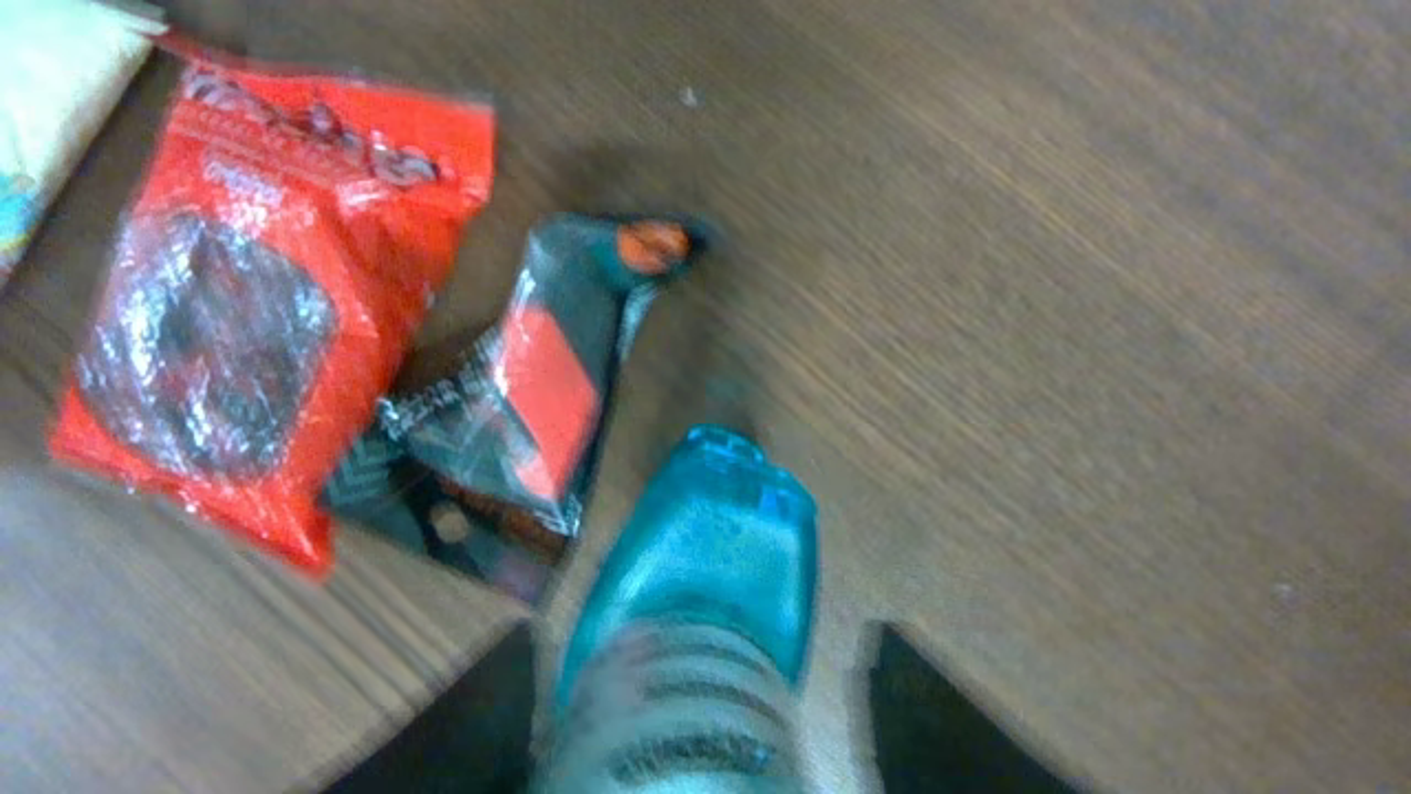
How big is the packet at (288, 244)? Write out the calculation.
True size ≈ 14.2 cm
Edge pixels: (178, 500), (359, 80)
Apparent size = √((359 − 178)² + (500 − 80)²) = 457 px
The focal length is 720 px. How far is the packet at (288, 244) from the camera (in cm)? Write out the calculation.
Depth = focal length × true size / apparent size = 720 × 14.2 / 457 = 22.4 cm
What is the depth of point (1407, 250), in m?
0.24
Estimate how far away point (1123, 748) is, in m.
0.24
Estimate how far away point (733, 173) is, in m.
0.25
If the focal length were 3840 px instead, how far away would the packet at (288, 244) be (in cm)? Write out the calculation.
Depth = focal length × true size / apparent size = 3840 × 14.2 / 457 = 119.3 cm
